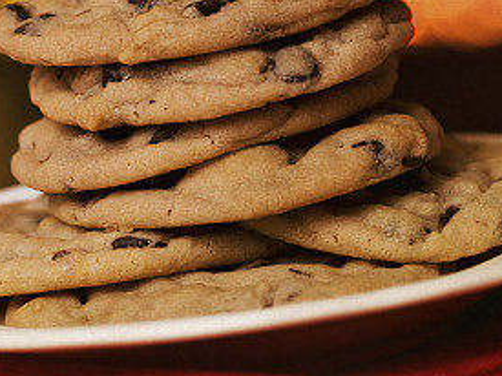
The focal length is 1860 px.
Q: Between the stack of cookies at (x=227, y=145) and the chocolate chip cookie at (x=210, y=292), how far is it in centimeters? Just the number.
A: 2.6
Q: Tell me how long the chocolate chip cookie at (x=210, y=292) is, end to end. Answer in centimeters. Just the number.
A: 7.5
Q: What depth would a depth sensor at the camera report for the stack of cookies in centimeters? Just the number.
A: 33.1
